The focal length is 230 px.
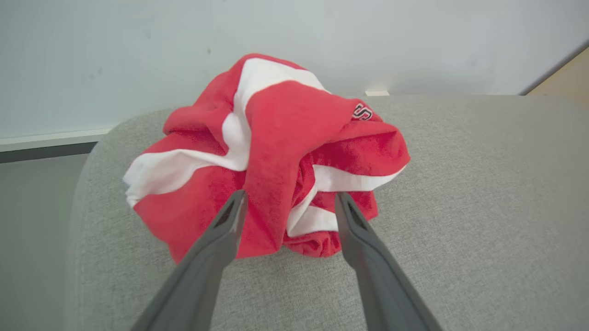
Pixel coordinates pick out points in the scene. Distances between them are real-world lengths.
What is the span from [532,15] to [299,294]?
28.49 inches

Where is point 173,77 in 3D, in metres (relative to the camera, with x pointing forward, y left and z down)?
(0.404, 0.219, -0.196)

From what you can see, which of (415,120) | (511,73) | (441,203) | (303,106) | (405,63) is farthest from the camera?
(511,73)

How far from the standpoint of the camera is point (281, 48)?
404mm

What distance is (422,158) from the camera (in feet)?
0.678

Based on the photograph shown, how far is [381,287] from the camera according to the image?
0.067 m

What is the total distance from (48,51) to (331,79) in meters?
0.489

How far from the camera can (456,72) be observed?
0.541 meters

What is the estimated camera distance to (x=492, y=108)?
286 mm

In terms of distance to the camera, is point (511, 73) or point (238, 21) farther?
point (511, 73)

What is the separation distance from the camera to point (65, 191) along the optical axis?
457 millimetres

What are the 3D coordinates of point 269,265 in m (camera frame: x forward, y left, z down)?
(0.150, 0.016, 0.055)

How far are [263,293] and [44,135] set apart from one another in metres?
0.599

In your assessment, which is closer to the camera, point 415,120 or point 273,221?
point 273,221

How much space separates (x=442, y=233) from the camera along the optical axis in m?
0.171

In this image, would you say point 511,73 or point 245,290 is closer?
point 245,290

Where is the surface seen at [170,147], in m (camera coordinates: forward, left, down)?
(0.131, 0.073, -0.021)

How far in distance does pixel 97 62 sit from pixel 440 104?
0.515 m

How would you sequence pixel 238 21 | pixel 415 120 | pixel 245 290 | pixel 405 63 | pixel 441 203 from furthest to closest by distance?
pixel 405 63, pixel 238 21, pixel 415 120, pixel 441 203, pixel 245 290

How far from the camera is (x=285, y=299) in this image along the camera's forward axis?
0.141 m

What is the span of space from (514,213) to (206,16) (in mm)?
456

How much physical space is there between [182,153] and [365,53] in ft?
1.501

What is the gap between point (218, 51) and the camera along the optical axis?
383 mm
